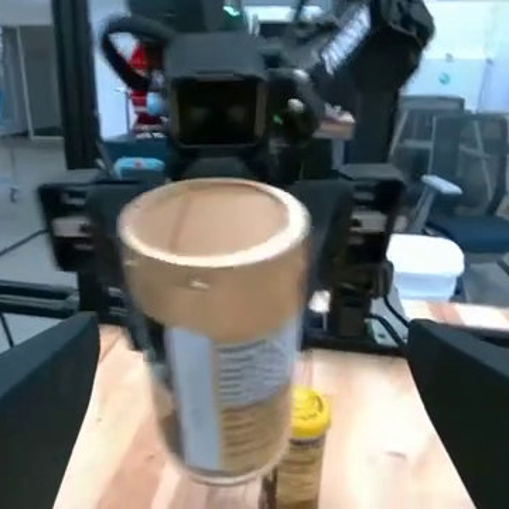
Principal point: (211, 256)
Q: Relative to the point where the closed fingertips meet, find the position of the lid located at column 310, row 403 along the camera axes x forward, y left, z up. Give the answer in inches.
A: (9.3, -2.5, -3.6)
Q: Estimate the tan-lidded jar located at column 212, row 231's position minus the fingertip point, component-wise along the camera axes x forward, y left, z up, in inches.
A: (2.0, 0.4, 1.1)
